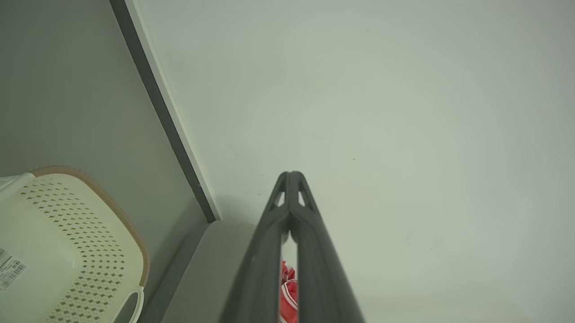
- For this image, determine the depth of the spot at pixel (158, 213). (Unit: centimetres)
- around 66.8 centimetres
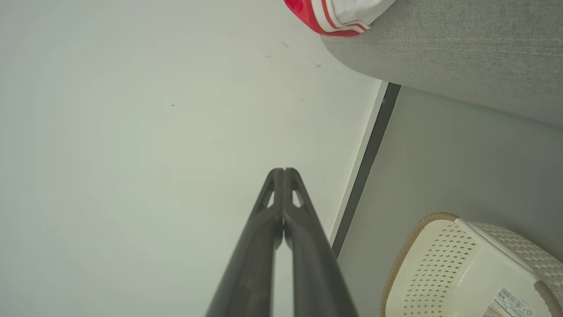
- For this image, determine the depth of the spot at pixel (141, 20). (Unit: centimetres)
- around 53.3 centimetres
